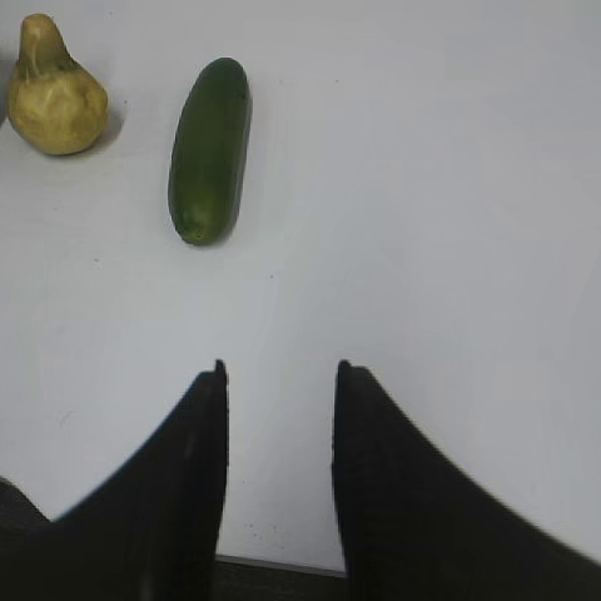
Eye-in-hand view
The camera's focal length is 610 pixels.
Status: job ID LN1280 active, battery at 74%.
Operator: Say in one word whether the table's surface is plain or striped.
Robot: Plain
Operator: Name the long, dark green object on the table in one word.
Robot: Cucumber
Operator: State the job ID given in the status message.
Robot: LN1280
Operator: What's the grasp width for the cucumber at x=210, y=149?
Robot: 0.054 m
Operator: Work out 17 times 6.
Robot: 102
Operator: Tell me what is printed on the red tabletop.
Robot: The tabletop is white, with no visible print.
